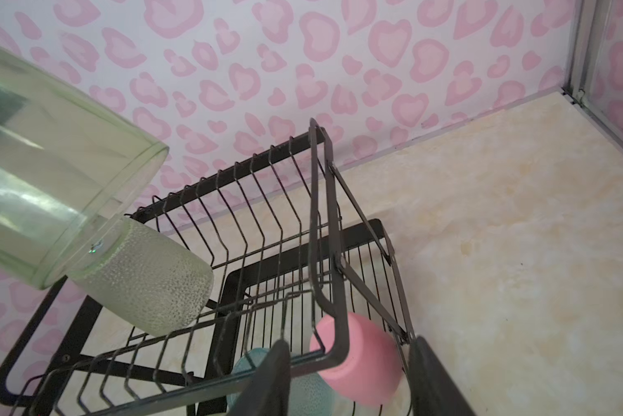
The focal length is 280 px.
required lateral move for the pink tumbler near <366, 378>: Right.
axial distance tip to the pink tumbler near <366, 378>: 4 in.
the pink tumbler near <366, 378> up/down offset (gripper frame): Down by 7 in.
